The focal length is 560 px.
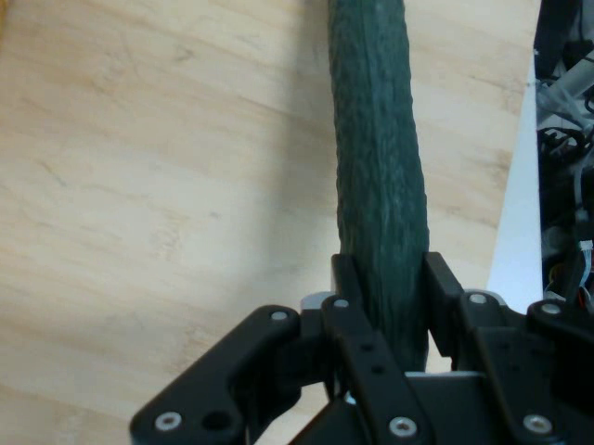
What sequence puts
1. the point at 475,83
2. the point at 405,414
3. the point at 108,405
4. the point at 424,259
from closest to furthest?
1. the point at 405,414
2. the point at 424,259
3. the point at 108,405
4. the point at 475,83

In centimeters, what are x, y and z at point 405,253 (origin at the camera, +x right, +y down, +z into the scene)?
(3.6, 1.1, 18.6)

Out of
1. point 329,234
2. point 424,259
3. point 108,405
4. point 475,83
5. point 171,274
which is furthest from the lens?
point 475,83

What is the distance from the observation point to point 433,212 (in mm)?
308

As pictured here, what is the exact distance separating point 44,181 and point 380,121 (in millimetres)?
167

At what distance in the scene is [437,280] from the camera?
6.73 inches

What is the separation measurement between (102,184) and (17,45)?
0.087m

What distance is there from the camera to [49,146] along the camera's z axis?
27.6 centimetres

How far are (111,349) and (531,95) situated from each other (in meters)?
0.284

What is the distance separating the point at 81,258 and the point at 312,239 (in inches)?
4.41

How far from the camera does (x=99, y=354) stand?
10.02 inches

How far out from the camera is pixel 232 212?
285 mm

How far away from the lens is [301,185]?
297mm

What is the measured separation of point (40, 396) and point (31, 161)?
0.109m

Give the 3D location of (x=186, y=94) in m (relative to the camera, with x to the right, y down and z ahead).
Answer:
(-0.059, -0.068, 0.299)

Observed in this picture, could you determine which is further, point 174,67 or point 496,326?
point 174,67

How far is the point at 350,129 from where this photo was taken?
0.671ft

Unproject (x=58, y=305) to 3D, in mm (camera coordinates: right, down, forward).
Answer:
(-108, 38, 256)

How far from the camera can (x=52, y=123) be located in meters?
0.280

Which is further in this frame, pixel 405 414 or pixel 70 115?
pixel 70 115

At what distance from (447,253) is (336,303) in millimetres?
167

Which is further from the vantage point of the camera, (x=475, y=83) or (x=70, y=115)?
(x=475, y=83)

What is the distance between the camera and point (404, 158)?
19.7 centimetres
